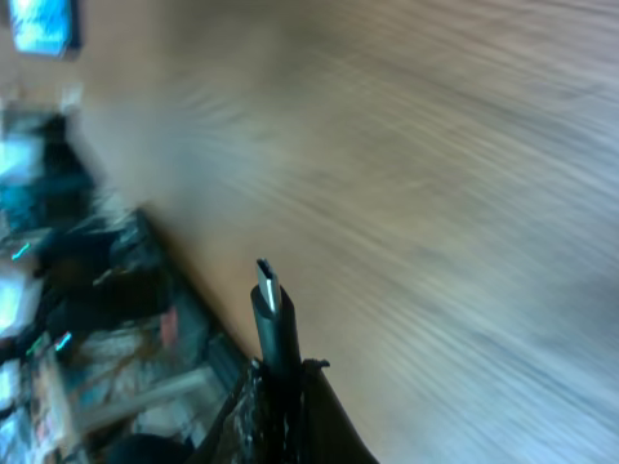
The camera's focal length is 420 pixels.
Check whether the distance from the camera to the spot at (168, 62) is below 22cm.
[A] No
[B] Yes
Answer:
[A]
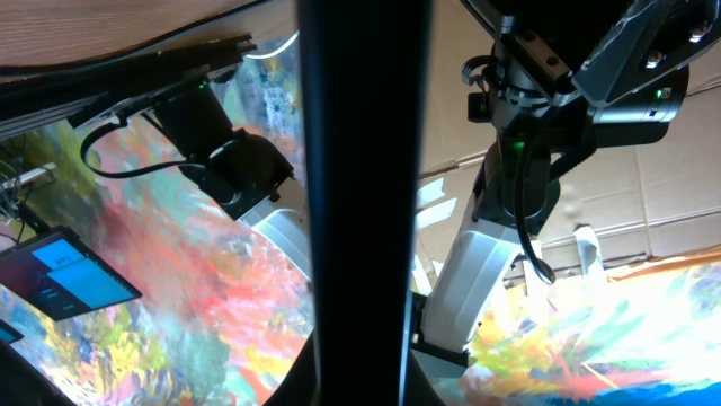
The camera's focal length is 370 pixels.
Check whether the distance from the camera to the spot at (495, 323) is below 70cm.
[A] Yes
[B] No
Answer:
[B]
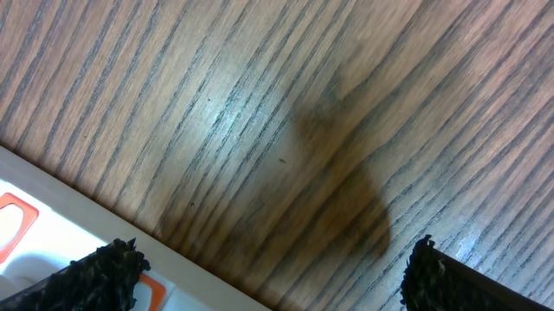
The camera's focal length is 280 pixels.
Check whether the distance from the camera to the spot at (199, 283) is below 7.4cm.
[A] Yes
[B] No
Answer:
[B]
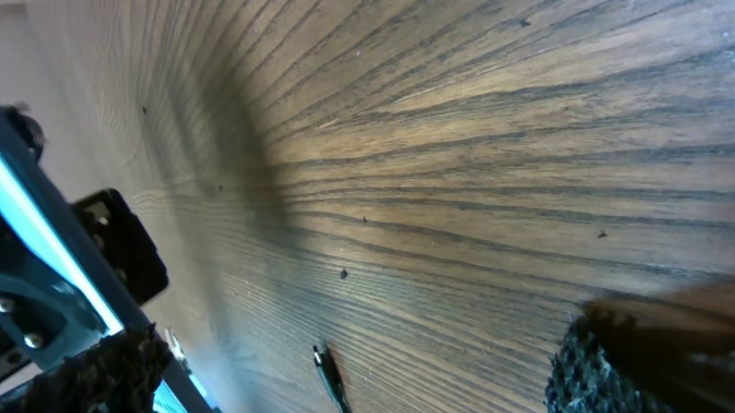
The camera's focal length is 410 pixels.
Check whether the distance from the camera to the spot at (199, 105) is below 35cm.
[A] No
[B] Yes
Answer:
[B]
